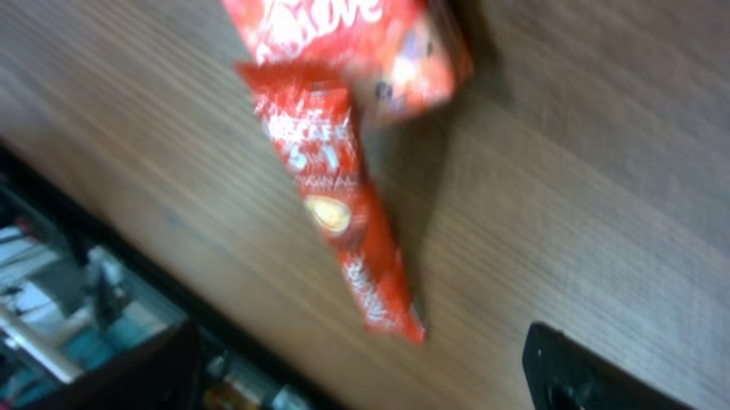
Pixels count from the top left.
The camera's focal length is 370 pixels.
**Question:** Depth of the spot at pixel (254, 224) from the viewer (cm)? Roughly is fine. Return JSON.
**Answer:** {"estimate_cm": 21}

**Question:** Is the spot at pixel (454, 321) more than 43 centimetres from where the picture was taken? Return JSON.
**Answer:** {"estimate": false}

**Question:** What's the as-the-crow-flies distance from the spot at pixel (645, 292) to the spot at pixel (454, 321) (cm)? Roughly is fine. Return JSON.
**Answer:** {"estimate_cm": 8}

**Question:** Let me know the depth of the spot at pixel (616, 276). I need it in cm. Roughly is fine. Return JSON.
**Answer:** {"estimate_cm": 12}

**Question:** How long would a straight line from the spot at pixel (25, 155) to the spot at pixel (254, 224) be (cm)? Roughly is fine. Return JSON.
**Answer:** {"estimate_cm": 27}

